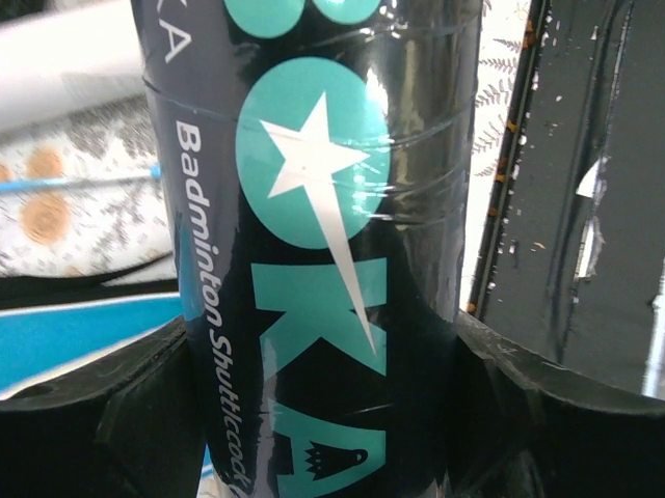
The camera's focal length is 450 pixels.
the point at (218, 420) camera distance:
9 cm
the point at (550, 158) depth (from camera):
33 cm
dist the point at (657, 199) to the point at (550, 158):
8 cm
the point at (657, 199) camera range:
32 cm
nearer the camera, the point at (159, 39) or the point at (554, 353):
the point at (159, 39)
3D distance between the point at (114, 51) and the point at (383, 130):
31 cm
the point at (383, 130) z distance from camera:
7 cm
